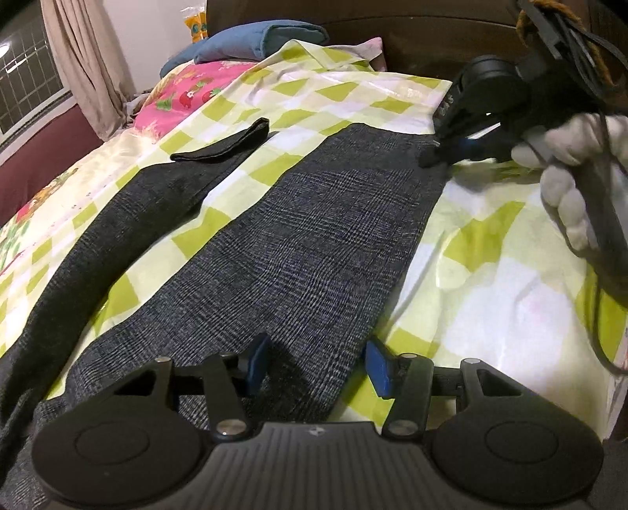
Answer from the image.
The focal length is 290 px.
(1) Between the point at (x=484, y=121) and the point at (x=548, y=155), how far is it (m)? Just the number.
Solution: 0.051
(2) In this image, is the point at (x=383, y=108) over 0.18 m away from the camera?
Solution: Yes.
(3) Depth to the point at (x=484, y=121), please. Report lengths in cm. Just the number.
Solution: 15.6
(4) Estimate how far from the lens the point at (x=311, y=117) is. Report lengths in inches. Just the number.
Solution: 14.7
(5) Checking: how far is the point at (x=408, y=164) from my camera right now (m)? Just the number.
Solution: 0.252
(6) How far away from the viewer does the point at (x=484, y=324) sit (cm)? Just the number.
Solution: 11.6
